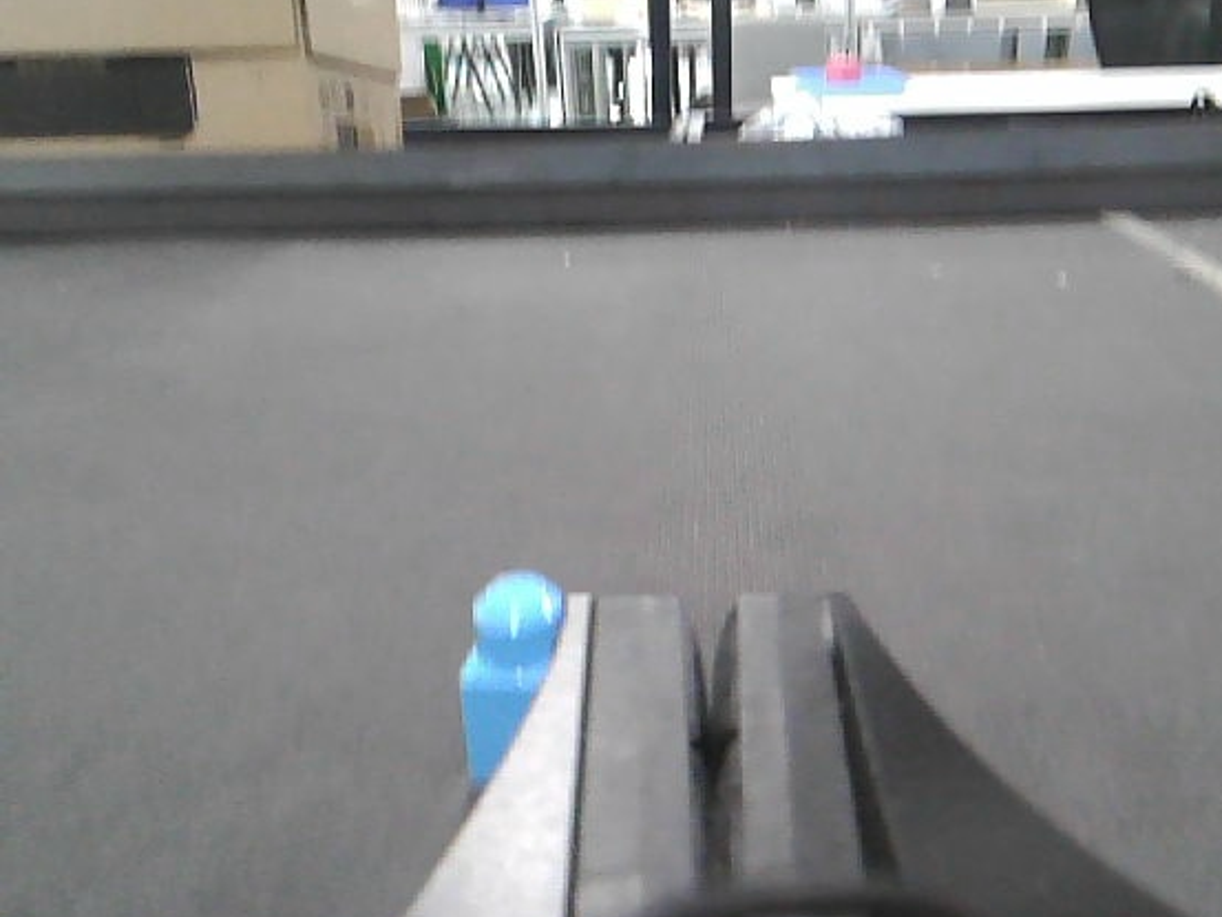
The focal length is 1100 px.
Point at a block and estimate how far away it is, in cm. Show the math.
Pixel: (511, 668)
Opposite edges: (487, 779), (526, 572)
Span in pixels = √((526 - 487)² + (779 - 572)²) = 211 px
True span ≈ 6.2 cm
Distance = focal length × true span / span in pixels = 1100 × 6.2 / 211 = 32.3 cm
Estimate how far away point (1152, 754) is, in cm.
34.0
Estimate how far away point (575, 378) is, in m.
0.663
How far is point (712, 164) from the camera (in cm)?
100.2
